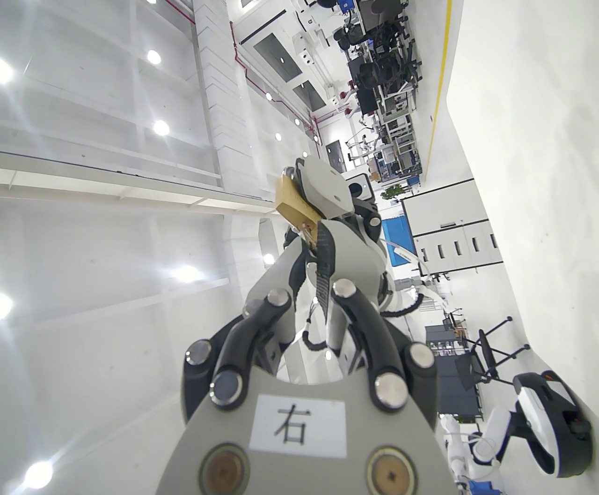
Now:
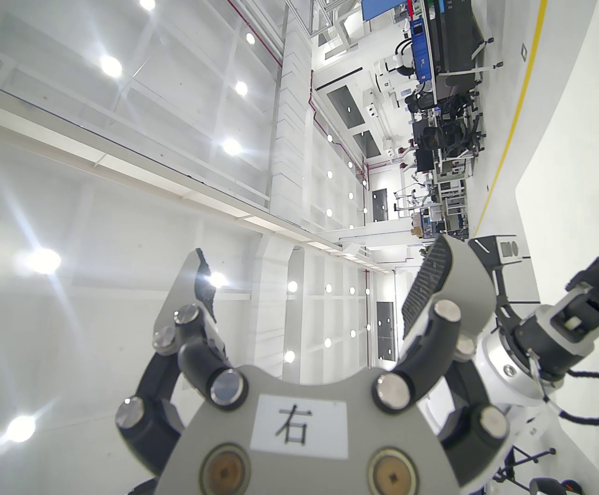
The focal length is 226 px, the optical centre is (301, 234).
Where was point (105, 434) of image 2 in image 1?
[127, 449]
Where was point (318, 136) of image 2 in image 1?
[256, 96]
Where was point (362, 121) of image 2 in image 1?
[299, 71]
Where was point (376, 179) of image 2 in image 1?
[326, 132]
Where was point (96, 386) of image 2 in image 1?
[97, 411]
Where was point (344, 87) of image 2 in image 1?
[271, 35]
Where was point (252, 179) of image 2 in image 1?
[196, 159]
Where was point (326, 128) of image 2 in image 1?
[262, 85]
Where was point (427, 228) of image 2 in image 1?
[383, 171]
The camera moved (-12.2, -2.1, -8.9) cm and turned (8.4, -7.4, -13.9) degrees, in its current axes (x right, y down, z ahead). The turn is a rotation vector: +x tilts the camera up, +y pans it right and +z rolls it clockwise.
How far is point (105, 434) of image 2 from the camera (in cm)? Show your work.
Match in image 1: (127, 449)
Lens distortion: too large to triangulate
Depth by eye ≈ 302.0 cm
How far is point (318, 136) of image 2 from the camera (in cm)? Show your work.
Match in image 1: (256, 96)
Lens distortion: small
Without the rotation = (256, 96) rotated by (-8.4, 7.4, 13.9) degrees = (315, 136)
Disparity in x = 315 - 318 = -3 px, too small to triangulate
Depth by eye ≈ 698.4 cm
